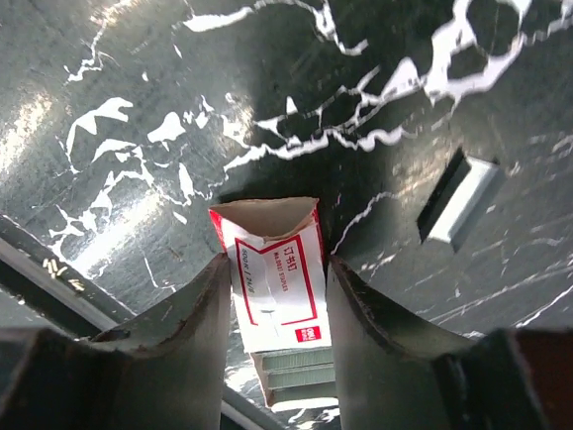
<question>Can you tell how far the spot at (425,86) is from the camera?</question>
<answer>110 mm</answer>
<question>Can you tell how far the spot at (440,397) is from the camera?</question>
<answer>48 mm</answer>
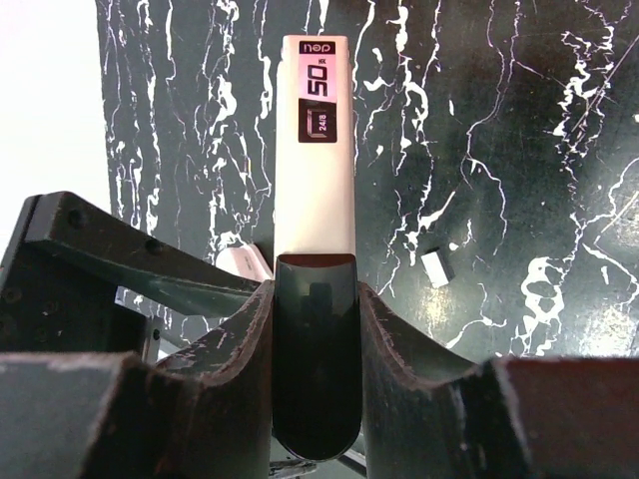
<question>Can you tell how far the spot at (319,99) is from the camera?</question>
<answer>134 mm</answer>
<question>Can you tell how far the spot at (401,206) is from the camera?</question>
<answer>296 mm</answer>
